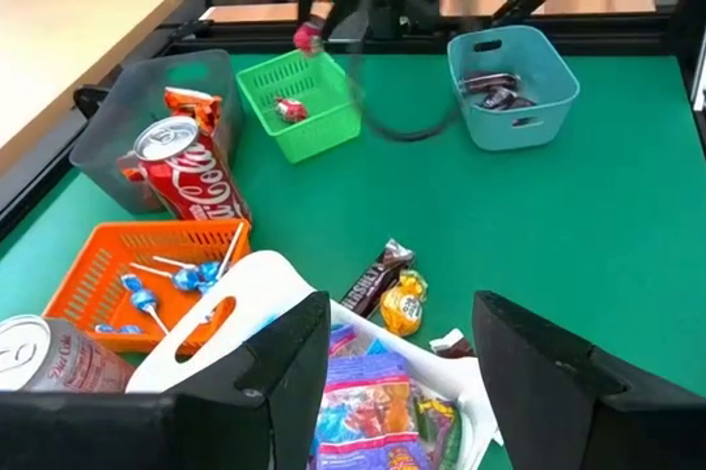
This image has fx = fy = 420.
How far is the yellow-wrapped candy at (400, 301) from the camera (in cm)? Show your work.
Physical size ≈ 3.1 cm
Endpoints: (381, 297), (422, 306)
Size in pixels = sqrt((422 - 381)^2 + (306 - 297)^2) = 42 px
Distance = focal length * physical size / size in pixels = 420 * 3.1 / 42 = 31.0 cm
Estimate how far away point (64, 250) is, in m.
0.456
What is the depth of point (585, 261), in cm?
35.1
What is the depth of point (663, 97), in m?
0.459
